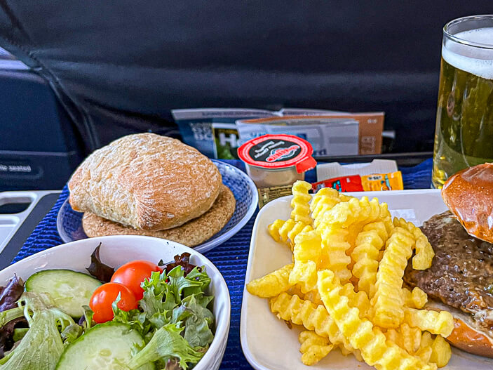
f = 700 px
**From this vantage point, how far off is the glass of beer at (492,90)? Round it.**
Roughly 16 in

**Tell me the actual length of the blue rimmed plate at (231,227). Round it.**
Roughly 5 in

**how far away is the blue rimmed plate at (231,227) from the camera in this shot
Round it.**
Roughly 17 in

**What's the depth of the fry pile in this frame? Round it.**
Roughly 14 in

